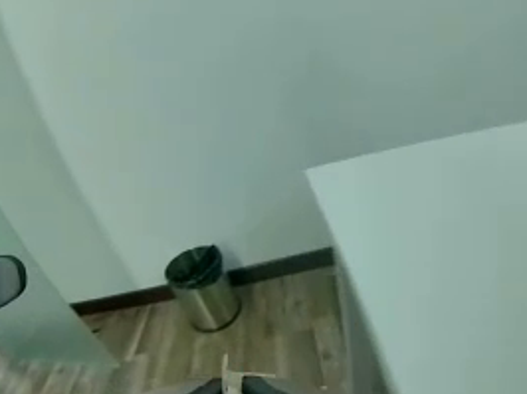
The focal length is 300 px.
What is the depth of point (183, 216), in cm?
127.2
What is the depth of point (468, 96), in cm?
94.1
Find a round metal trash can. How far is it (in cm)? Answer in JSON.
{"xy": [197, 280], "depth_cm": 111.8}
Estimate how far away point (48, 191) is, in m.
1.233
